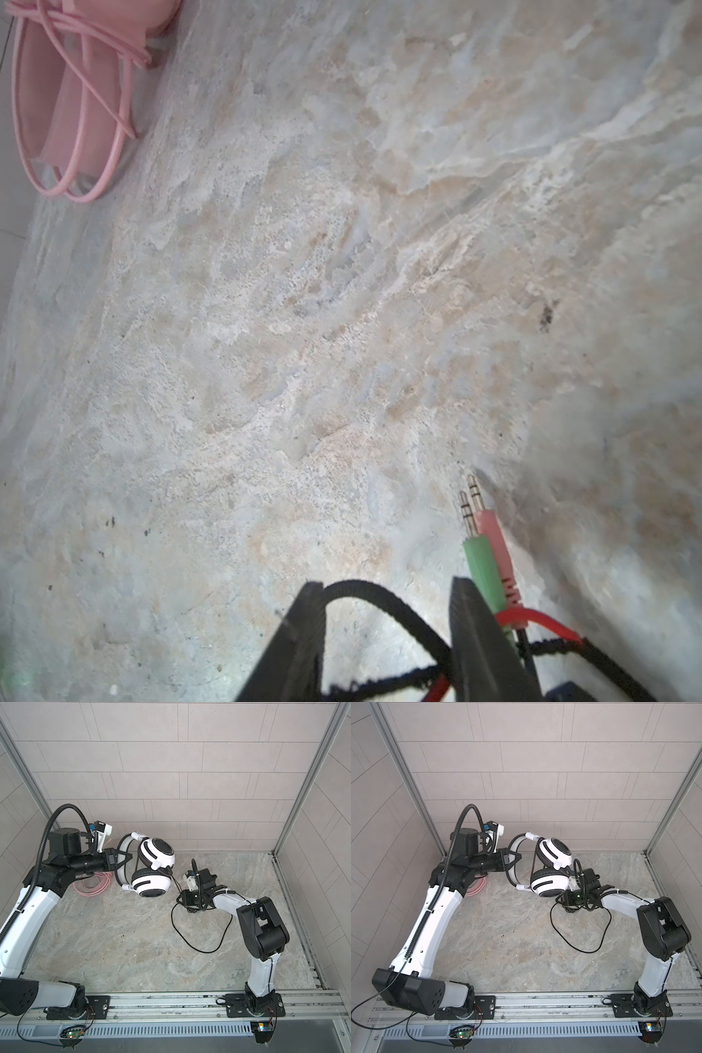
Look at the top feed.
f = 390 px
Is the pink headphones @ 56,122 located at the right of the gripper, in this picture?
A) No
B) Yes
A
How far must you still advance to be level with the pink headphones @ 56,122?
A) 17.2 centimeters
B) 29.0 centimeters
B
